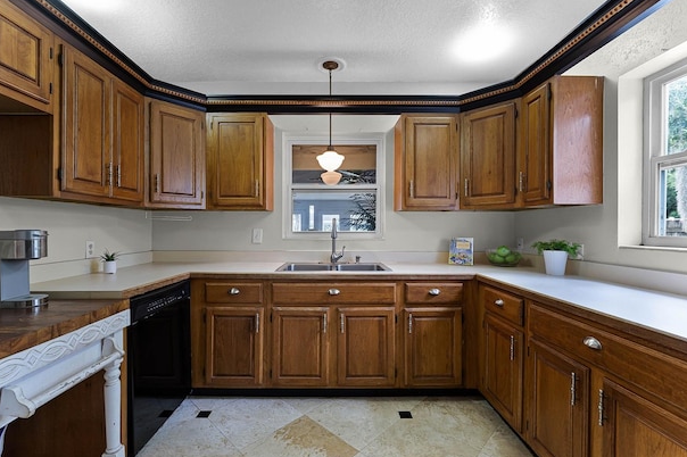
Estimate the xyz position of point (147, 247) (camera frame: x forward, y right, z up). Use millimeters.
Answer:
(2875, -1705, -163)

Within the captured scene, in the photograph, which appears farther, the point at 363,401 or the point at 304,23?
the point at 363,401

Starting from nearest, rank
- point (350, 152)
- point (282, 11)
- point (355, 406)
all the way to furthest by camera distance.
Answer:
point (282, 11), point (355, 406), point (350, 152)

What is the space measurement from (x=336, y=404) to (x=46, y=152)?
219 cm

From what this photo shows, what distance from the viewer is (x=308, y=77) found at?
245cm

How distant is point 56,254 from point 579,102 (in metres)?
3.27

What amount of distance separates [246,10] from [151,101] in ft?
3.67

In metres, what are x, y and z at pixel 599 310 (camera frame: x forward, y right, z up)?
(1.29, 0.97, -0.31)

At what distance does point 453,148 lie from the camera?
2.70 m

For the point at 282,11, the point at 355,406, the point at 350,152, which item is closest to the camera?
the point at 282,11

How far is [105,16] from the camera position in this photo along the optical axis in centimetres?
172

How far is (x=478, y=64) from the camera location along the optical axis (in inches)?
89.2

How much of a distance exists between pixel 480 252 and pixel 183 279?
2429 millimetres

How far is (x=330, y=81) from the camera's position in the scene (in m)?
2.41

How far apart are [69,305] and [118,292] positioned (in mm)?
191

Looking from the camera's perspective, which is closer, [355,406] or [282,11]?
[282,11]

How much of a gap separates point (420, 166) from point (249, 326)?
5.83ft

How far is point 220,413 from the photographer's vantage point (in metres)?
2.15

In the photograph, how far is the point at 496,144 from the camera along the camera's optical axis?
2.53m

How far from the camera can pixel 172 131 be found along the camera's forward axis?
8.09ft

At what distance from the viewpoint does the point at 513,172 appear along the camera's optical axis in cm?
245

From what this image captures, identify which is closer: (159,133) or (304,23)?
(304,23)

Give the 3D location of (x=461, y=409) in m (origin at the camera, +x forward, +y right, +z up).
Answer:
(2.23, 0.78, -1.20)
